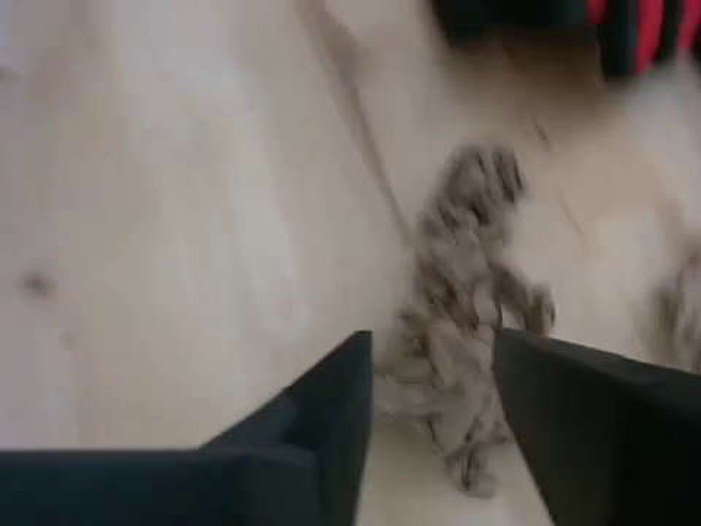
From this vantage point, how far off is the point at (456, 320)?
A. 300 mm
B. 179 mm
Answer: B
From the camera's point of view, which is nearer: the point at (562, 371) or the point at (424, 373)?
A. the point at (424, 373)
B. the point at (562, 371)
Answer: B
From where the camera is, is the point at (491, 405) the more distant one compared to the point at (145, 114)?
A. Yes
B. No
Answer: B
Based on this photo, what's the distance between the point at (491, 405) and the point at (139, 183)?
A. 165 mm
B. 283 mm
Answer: A
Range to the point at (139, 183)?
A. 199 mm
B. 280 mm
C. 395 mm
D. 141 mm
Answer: A
